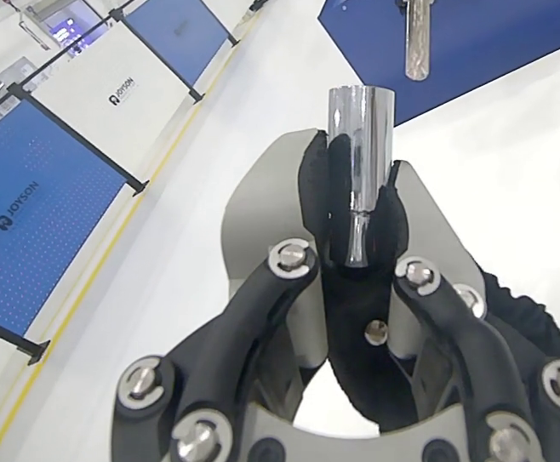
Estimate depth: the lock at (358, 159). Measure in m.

0.11

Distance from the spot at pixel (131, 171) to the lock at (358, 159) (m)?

3.99

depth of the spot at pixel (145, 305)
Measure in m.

2.32

